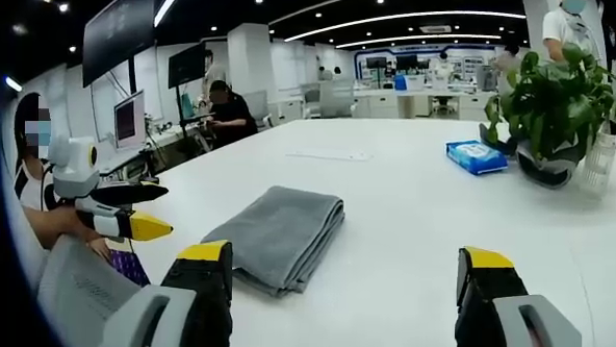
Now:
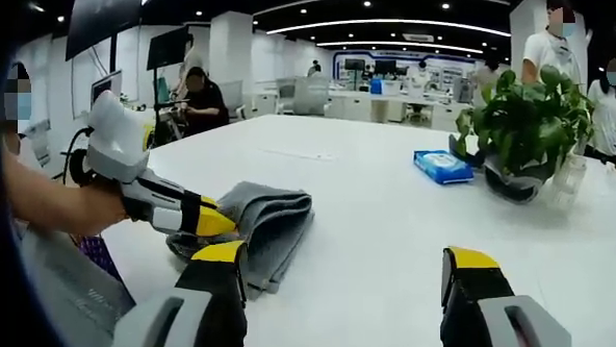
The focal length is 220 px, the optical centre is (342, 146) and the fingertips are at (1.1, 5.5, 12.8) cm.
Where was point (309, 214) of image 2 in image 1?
[339, 215]
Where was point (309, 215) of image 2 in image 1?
[339, 216]
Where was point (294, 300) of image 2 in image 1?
[321, 299]
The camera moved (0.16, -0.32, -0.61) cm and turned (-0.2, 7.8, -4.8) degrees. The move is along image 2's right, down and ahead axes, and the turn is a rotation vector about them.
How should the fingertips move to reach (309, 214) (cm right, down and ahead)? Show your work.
Same point in image 1: (339, 215)
Lens distortion: small
Corrected for the turn = (339, 215) rotated by (0.2, -7.8, 4.8) degrees = (303, 213)
Disparity in x = 303 - 309 = -6 px, too small to triangulate
Estimated depth ≈ 36.1 cm
Right of the camera ≈ -5.6 cm
Down from the camera ≈ 11.6 cm
Offset = (right, down, depth) - fingertips = (-5.6, 11.6, 36.1) - (1.1, 5.5, 12.8) = (-6.7, 6.1, 23.3) cm
Between the fingers? no
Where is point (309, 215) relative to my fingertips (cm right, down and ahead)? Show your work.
Same point in image 1: (339, 216)
Lens distortion: small
Corrected for the turn = (339, 216) rotated by (0.2, -7.8, 4.8) degrees = (303, 214)
Disparity in x = 303 - 309 = -6 px, too small to triangulate
Estimated depth ≈ 36.0 cm
Right of the camera ≈ -5.6 cm
Down from the camera ≈ 11.8 cm
Offset = (right, down, depth) - fingertips = (-5.6, 11.8, 36.0) - (1.1, 5.5, 12.8) = (-6.7, 6.3, 23.2) cm
Between the fingers? no
